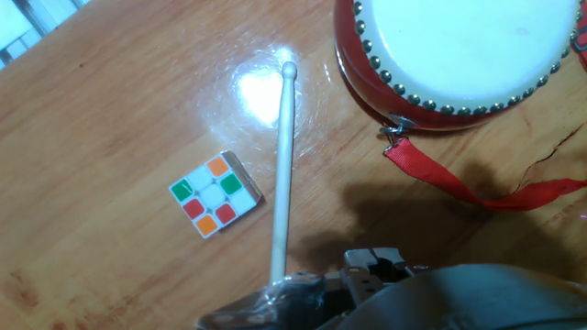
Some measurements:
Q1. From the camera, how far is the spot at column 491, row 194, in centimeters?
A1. Somewhere near 41.5 cm.

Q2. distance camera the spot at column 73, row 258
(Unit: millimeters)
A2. The depth is 415 mm.

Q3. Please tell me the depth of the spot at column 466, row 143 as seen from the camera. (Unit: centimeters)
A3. Approximately 41.0 cm.

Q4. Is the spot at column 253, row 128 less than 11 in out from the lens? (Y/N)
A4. N.

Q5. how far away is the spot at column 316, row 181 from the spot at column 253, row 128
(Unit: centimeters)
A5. It comes to 8.2 cm.

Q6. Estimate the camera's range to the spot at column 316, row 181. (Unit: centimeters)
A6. Estimated at 41.2 cm.

